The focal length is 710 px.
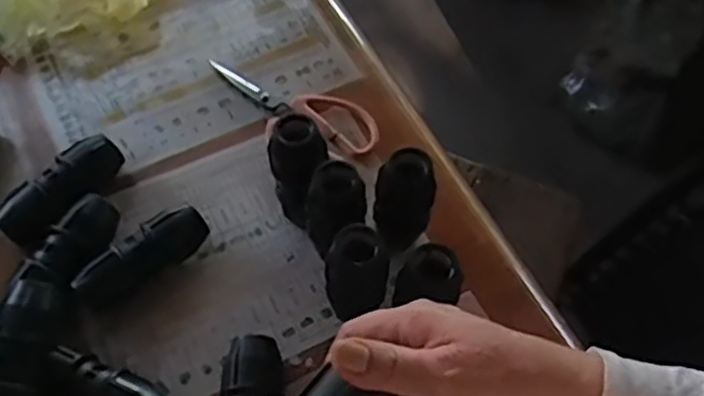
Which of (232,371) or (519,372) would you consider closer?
(519,372)

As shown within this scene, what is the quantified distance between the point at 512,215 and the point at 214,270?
0.699 m

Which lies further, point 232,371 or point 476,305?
point 476,305

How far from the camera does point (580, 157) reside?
74.78 inches

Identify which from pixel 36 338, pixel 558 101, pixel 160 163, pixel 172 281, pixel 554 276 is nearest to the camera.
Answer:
pixel 36 338

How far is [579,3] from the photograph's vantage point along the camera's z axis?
1.853 metres

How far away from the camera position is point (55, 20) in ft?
2.346

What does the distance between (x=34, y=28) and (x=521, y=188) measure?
2.510ft

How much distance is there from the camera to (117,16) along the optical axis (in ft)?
2.396

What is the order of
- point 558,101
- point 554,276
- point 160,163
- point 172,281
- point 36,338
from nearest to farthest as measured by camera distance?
point 36,338 < point 172,281 < point 160,163 < point 554,276 < point 558,101

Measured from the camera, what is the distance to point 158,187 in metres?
0.648

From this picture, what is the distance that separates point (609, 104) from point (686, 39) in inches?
10.02

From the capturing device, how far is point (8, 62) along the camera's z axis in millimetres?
723

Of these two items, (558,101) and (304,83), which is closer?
(304,83)

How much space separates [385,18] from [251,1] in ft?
3.802

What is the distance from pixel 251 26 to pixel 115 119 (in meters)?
0.174

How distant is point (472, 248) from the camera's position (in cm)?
61.5

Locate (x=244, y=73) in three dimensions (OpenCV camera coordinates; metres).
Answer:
(-0.109, -0.126, 0.720)

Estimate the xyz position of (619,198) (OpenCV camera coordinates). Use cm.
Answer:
(67.9, 0.1, 180.3)

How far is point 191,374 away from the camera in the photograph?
56.7 centimetres

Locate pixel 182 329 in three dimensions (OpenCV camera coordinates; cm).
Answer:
(-13.9, 10.8, 58.5)

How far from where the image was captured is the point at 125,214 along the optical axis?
63.2 cm

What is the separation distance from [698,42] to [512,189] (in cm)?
49.7
